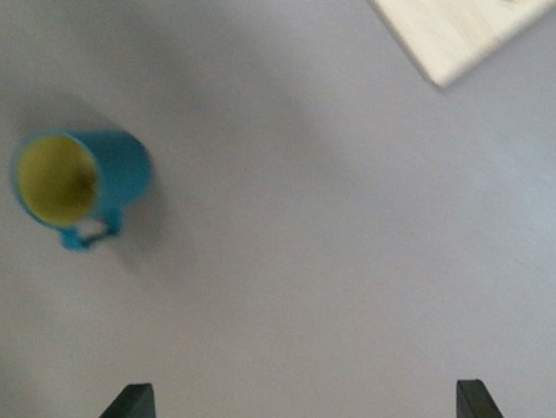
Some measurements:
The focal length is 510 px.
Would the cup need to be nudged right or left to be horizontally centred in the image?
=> right
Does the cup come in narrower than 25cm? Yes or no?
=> yes
